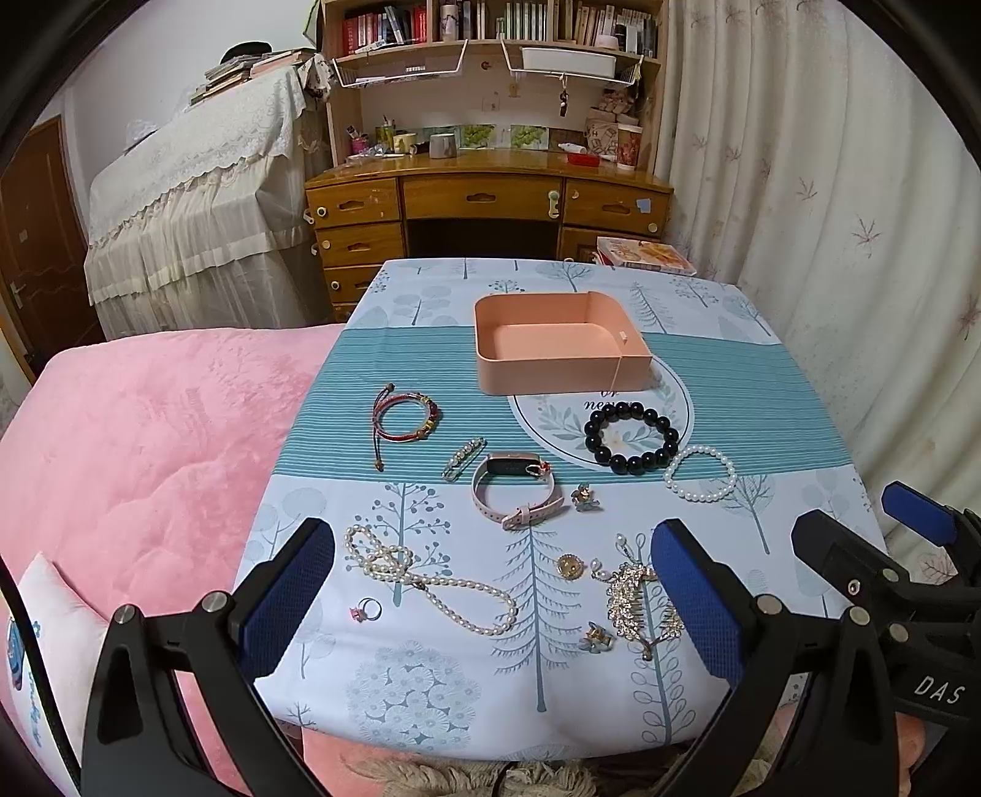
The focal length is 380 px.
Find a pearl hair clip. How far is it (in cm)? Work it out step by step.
Position in the image: (465, 458)
Opposite edges: (444, 479), (481, 437)
Apparent size = sqrt((481 - 444)^2 + (479 - 437)^2) = 56 px
Actual size ≈ 5.1 cm
Distance from the camera = focal length * actual size / apparent size = 380 * 5.1 / 56 = 34.6 cm
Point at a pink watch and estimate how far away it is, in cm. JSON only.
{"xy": [515, 494], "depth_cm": 30.6}
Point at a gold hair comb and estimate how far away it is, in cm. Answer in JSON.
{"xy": [635, 598], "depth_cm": 24.0}
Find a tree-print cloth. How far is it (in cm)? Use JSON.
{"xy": [736, 393], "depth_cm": 38.7}
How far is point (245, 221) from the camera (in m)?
0.952
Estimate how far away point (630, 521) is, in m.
0.286
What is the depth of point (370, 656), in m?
0.215
